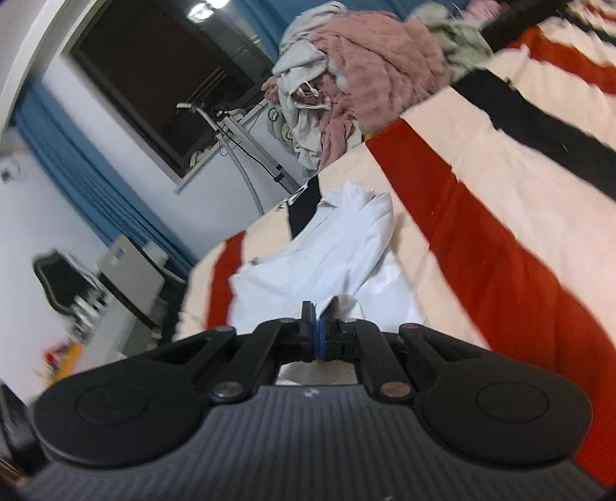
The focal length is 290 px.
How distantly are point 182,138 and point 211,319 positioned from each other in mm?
1509

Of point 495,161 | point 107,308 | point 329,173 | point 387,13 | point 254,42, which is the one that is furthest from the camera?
point 254,42

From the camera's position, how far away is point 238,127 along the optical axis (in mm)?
1222

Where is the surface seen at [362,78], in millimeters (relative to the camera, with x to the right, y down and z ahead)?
(167, -540, 840)

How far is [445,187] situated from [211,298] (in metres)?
0.445

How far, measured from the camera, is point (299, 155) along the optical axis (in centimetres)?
127.0

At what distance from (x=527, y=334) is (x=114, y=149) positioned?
2.077 meters

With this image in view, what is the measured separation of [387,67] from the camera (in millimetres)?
832

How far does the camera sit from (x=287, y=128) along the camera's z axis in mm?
1267

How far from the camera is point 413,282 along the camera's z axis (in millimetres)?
263

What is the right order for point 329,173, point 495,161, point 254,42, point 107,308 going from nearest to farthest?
point 495,161 → point 329,173 → point 107,308 → point 254,42

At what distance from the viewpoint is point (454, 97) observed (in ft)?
1.337

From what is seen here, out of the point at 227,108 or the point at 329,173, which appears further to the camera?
the point at 227,108

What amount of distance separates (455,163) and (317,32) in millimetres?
880

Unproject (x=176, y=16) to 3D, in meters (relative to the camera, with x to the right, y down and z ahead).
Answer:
(-0.830, -1.350, 1.177)

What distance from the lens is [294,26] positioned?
3.304 feet

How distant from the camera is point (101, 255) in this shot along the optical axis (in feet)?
5.158

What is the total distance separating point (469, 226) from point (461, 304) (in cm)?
8.8

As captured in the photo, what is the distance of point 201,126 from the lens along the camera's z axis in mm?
1575

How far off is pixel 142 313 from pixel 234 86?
1.340 metres

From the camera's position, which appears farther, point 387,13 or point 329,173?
point 387,13

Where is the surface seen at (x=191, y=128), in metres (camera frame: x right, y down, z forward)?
(-0.755, -0.692, 1.569)

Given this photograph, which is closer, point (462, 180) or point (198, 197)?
point (462, 180)
